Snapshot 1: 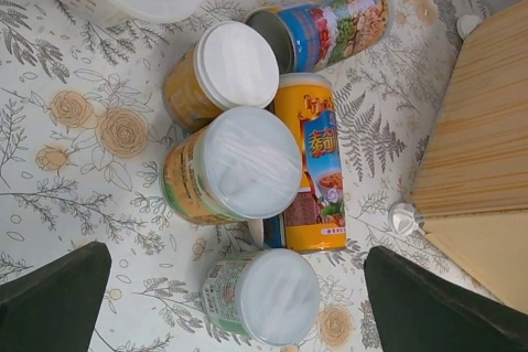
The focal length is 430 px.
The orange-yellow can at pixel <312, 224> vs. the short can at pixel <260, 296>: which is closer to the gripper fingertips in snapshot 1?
short can
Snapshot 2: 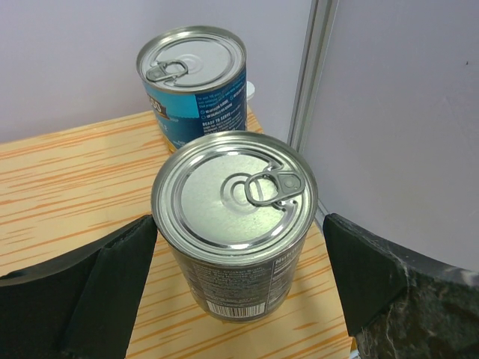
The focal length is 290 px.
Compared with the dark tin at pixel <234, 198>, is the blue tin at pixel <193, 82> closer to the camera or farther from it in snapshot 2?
farther
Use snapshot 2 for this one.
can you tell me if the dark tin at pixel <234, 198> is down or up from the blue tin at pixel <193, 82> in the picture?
down
